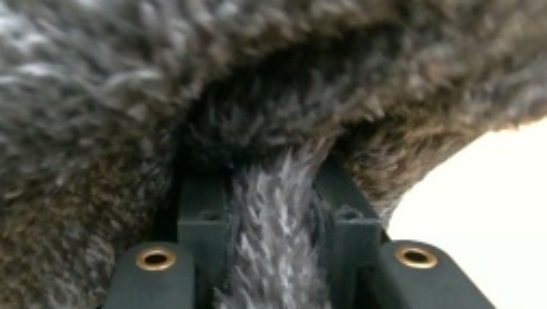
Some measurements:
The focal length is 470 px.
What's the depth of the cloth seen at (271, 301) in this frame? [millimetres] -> The depth is 74 mm.
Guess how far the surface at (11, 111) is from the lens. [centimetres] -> It's about 5.1 cm away.
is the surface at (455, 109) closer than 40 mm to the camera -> no
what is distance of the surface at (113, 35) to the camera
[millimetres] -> The surface at (113, 35) sits about 50 mm away.
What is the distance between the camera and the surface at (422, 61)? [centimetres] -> I'd say 6.7 cm.
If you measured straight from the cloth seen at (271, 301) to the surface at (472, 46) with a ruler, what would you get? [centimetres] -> roughly 4.7 cm
